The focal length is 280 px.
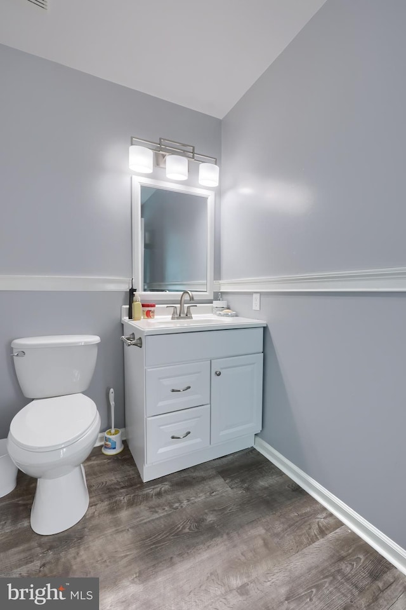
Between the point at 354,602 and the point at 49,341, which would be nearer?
the point at 354,602

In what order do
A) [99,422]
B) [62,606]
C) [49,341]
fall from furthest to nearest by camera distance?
1. [49,341]
2. [99,422]
3. [62,606]

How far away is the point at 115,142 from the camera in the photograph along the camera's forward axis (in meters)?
1.78

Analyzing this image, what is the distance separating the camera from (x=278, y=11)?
135 cm

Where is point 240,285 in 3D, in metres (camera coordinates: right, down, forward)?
(0.26, -0.14, 1.97)

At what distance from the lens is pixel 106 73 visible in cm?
170

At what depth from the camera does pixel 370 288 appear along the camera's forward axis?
3.66 ft

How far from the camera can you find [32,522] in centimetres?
119

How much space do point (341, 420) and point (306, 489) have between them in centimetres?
46

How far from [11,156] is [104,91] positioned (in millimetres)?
713

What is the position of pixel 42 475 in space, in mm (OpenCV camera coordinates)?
(-651, 690, 1124)

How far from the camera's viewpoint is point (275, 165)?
5.32ft

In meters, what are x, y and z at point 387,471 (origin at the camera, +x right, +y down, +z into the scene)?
(0.72, 0.65, 1.09)

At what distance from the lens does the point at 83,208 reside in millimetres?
1703

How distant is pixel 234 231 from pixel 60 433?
161 cm

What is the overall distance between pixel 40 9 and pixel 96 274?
1.29 metres

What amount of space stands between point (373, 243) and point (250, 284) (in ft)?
2.75

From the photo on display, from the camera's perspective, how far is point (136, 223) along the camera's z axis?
6.07ft

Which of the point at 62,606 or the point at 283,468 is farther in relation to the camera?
the point at 283,468

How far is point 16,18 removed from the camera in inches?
53.5

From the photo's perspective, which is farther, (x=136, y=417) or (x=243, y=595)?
(x=136, y=417)

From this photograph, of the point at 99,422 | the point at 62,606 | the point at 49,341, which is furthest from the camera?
the point at 49,341

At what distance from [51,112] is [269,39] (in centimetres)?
128
